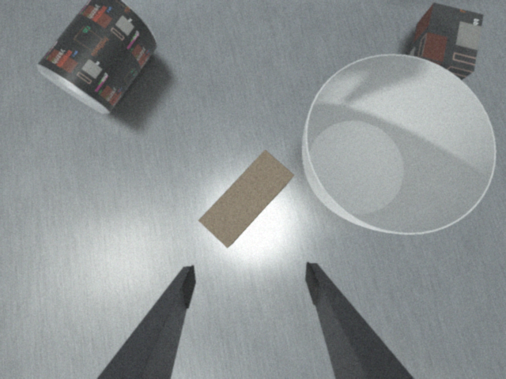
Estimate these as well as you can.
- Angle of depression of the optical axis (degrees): 81
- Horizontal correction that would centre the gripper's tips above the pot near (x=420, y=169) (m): 0.157
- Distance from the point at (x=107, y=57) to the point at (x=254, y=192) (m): 0.208
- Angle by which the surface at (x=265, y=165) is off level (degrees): 0
